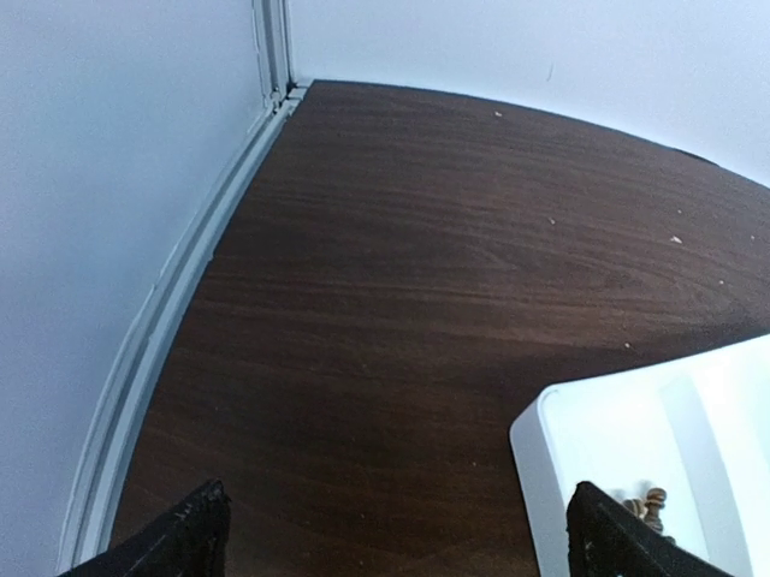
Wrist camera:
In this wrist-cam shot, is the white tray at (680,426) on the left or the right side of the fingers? Pretty sure it's right.
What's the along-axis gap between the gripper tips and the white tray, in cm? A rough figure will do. I'd say 8 centimeters.
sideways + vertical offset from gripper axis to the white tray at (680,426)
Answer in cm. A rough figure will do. It's 17 centimeters right and 6 centimeters down.
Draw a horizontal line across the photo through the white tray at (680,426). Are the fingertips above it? No.
